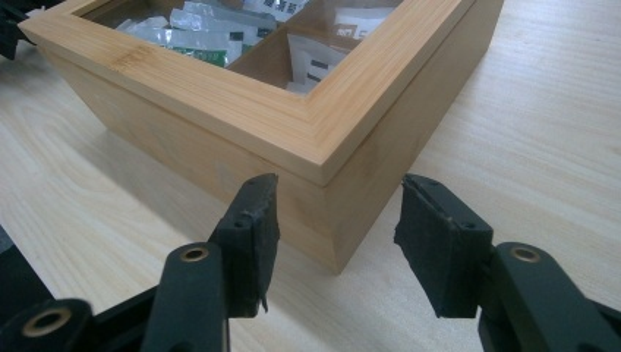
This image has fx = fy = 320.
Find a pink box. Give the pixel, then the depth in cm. I don't see the pink box anywhere in the frame.
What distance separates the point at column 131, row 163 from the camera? 23.5 centimeters
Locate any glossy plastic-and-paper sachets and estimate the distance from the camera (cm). column 205, row 33, 17.5 centimeters
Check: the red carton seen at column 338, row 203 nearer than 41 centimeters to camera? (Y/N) I can't find the red carton in this picture.
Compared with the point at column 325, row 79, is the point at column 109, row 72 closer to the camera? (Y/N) N
